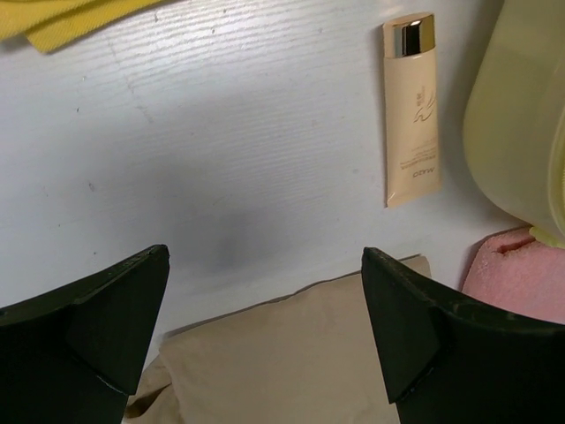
- the spot at (221, 174) observed depth: 26cm
- the spot at (500, 106) camera depth: 22cm
- the spot at (372, 123) depth from viewpoint: 27cm
- depth order the spot at (357, 254) vs the spot at (485, 83) - farther: The spot at (357, 254)
- depth at the spot at (515, 261): 32cm
